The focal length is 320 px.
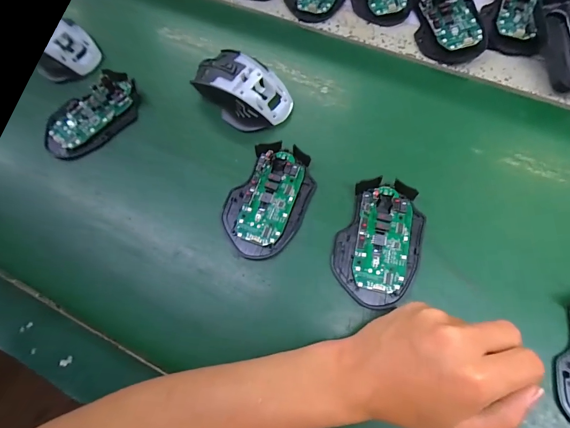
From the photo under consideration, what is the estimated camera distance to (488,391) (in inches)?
6.85

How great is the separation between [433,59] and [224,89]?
242 millimetres

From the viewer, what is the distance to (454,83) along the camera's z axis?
358 millimetres

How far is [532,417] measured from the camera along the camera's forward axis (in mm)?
244

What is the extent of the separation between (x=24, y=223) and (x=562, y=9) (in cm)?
57.7

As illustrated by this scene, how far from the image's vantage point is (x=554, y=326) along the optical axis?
0.265m

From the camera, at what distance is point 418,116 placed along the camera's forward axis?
1.180 feet

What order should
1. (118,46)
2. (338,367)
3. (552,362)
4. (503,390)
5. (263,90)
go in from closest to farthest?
(503,390) < (338,367) < (552,362) < (263,90) < (118,46)

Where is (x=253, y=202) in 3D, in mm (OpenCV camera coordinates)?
(-31, -11, 309)

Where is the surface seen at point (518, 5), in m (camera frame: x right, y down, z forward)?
(0.270, -0.241, 0.369)

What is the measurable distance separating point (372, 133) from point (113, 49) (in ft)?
1.097

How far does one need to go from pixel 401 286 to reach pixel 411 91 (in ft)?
0.733

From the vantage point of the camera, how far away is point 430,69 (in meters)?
0.365

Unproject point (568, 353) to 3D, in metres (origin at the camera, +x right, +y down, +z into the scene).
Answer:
(0.227, 0.112, 0.255)

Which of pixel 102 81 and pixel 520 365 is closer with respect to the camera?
pixel 520 365

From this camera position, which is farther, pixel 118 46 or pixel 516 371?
pixel 118 46

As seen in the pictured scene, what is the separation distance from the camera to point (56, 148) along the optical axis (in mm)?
350

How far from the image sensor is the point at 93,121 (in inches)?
13.93

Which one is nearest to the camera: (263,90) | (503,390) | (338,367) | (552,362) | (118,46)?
(503,390)

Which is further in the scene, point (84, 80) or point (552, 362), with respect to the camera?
point (84, 80)

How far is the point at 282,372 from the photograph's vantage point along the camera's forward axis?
22.0cm

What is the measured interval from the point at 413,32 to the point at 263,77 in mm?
196

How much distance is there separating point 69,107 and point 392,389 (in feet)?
1.367
